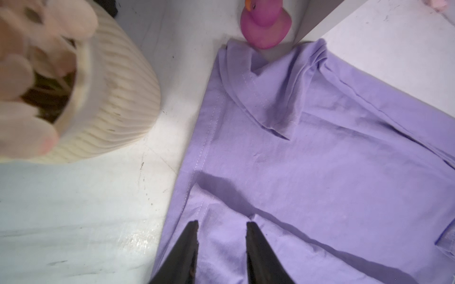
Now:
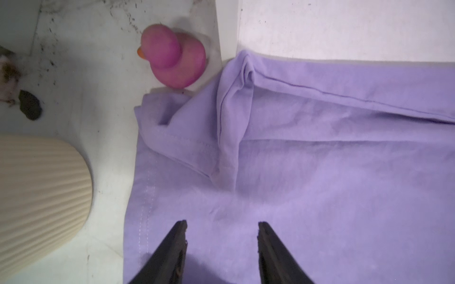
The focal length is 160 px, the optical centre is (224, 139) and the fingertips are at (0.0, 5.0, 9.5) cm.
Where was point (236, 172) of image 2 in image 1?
[294, 130]
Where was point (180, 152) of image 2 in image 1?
[251, 101]
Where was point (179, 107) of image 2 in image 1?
[264, 64]
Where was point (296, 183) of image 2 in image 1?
[319, 151]
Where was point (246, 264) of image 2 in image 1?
[269, 197]
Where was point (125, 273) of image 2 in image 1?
[177, 183]
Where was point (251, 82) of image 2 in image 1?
[316, 66]
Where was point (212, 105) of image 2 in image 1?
[286, 74]
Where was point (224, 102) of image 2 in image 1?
[301, 75]
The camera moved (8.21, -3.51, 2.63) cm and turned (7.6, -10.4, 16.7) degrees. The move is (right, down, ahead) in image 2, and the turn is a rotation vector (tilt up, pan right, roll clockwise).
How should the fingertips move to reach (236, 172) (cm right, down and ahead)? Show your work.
Same point in image 1: (294, 130)
Lens distortion: small
Corrected for the turn = (294, 130) rotated by (-7.6, 10.4, -16.7) degrees = (328, 125)
Parallax in x = 328 - 236 = 92 px
Pixels from centre = 328 - 224 = 104 px
Depth = (focal length * move right - pixels from centre * move ahead) / parallax = (160 * 8.21 - 104 * 2.63) / 92 = (1313.6 - 273.52) / 92 = 1040.08 / 92 = 11.3 cm
Right of the camera = (x - centre x) * depth / focal length = (236 - 224) * 11.3 / 160 = 0.8 cm
Down from the camera = (y - centre y) * depth / focal length = (172 - 139) * 11.3 / 160 = 2.3 cm
Offset = (right, down, depth) - fingertips = (0.8, 2.3, 11.3) - (0.0, 5.0, 9.5) = (0.8, -2.7, 1.8) cm
Between the fingers? no
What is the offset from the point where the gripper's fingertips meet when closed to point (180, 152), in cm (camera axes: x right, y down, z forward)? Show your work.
Same point in image 1: (251, 101)
Lens distortion: small
Corrected for the turn = (251, 101) rotated by (-7.6, 10.4, -16.7) degrees = (271, 111)
Parallax in x = 271 - 180 = 91 px
Pixels from centre = 271 - 224 = 47 px
Depth = (focal length * move right - pixels from centre * move ahead) / parallax = (160 * 8.21 - 47 * 2.63) / 91 = (1313.6 - 123.61) / 91 = 1189.99 / 91 = 13.1 cm
Right of the camera ~ -3.5 cm
Down from the camera ~ 0.9 cm
Offset = (right, down, depth) - fingertips = (-3.5, 0.9, 13.1) - (0.0, 5.0, 9.5) = (-3.5, -4.1, 3.6) cm
Between the fingers? no
